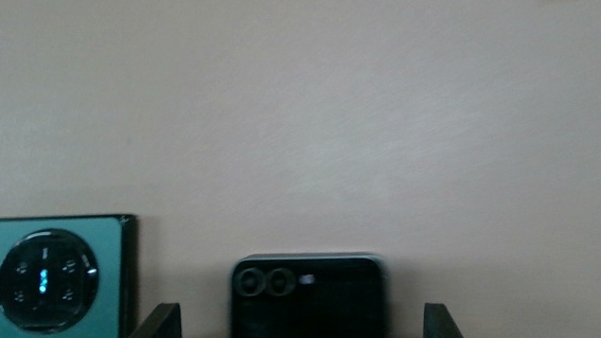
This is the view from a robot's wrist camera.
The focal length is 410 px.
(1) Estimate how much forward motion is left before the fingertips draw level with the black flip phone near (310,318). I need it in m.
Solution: 0.014
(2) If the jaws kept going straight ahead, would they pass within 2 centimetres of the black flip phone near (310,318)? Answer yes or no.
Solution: yes
